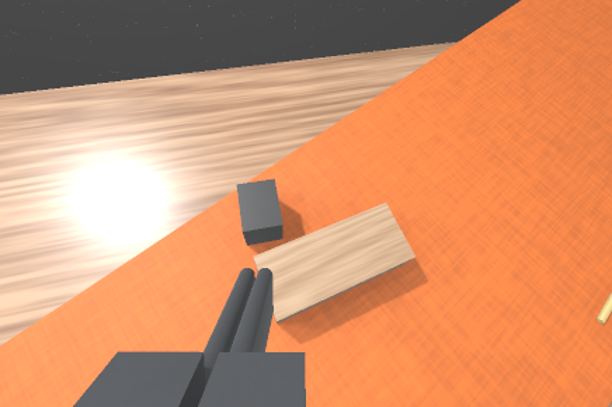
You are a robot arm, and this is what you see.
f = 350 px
(1) In the picture from the camera on the wrist, what's the up/down difference between the spot at pixel (83, 114) and the gripper's direction line (cm)?
Solution: Up 5.2 centimeters.
(2) Determine if the end effector, advanced 11 centimeters along its pointing direction, would still be short of the spot at pixel (83, 114). Write 1 for yes and 0 for no.
Solution: 1
(3) Report the depth value at the block at (260, 212). Give it in cm.
Solution: 19.5 centimeters.
